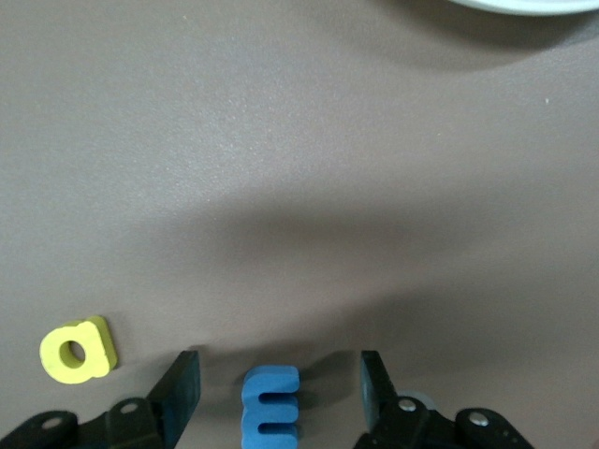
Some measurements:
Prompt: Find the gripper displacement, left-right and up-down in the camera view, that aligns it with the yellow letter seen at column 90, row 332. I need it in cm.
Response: 7.6 cm to the left, 2.1 cm up

